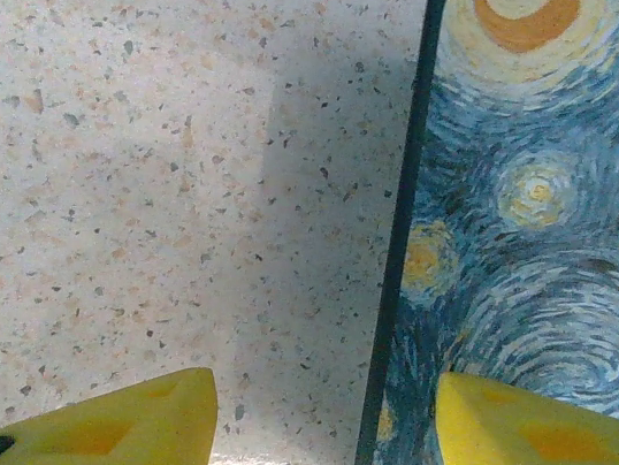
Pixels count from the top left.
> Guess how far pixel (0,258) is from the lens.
12 cm
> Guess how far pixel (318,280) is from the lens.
16 cm
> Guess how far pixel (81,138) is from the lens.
13 cm
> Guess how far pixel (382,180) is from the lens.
16 cm
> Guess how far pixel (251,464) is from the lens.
16 cm
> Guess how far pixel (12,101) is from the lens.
12 cm
